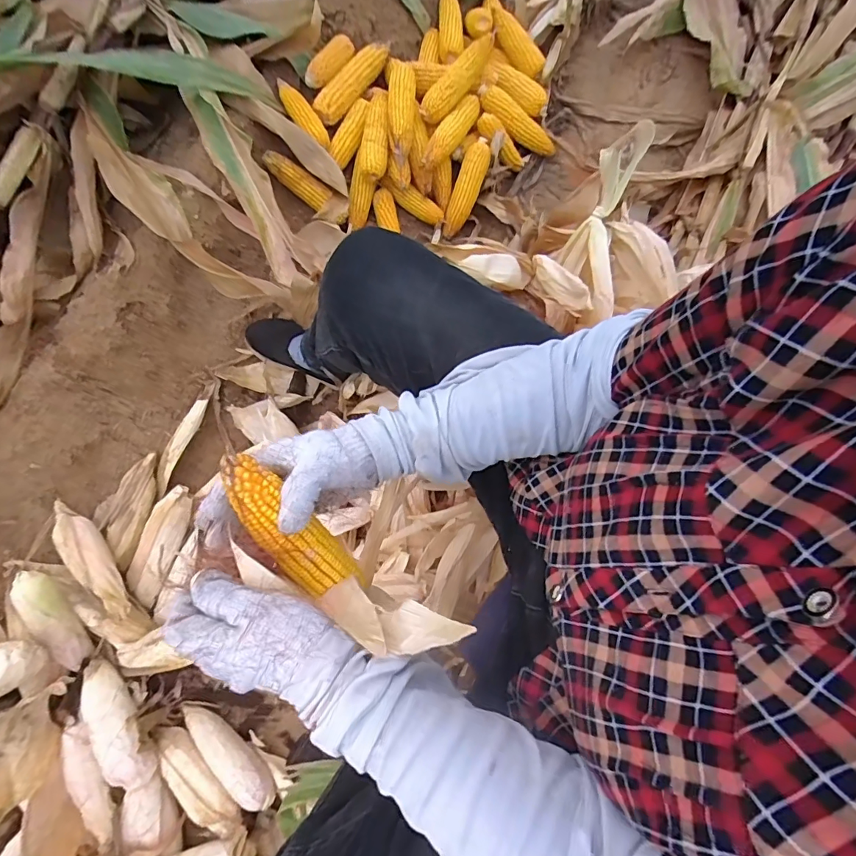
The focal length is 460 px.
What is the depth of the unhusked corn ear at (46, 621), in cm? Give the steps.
Edges: (20, 570), (79, 670)
Physical size ≈ 18.3 cm
Size in the image = √((79 − 20)² + (670 − 570)²) = 116 px
Distance = focal length × physical size ÷ size in the image = 460 × 18.3 ÷ 116 = 72.6 cm
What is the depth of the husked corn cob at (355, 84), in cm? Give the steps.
Edges: (386, 45), (321, 119)
Physical size ≈ 20.6 cm
Size in the image = √((386 − 321)² + (119 − 45)²) = 98 px
Distance = focal length × physical size ÷ size in the image = 460 × 20.6 ÷ 98 = 96.7 cm
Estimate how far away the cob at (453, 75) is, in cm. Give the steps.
Edges: (494, 43), (422, 116)
Physical size ≈ 20.9 cm
Size in the image = √((494 − 422)² + (116 − 43)²) = 103 px
Distance = focal length × physical size ÷ size in the image = 460 × 20.9 ÷ 103 = 93.3 cm
